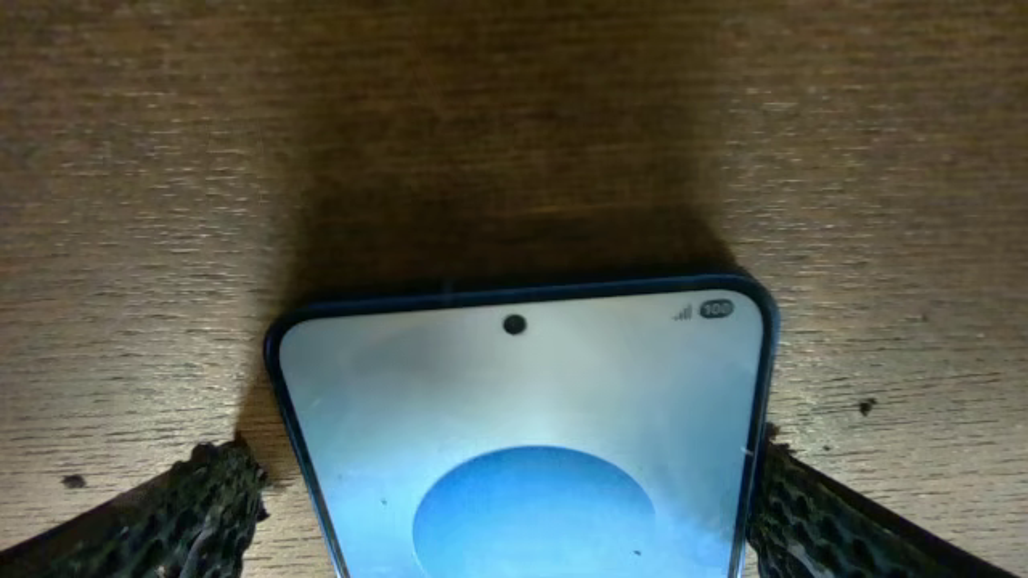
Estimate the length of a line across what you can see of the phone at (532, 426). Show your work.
Physical size ~ 7.8 cm
Endpoints: (286, 426), (762, 426)
Apparent size = 762 - 286 = 476 px
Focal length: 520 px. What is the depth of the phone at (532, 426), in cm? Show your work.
Depth = focal length * physical size / apparent size = 520 * 7.8 / 476 = 8.5 cm
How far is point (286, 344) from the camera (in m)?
0.078
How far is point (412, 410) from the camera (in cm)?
8.3
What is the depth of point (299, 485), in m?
0.100
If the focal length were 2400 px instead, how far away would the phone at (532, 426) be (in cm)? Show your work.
Depth = focal length * physical size / apparent size = 2400 * 7.8 / 476 = 39.3 cm
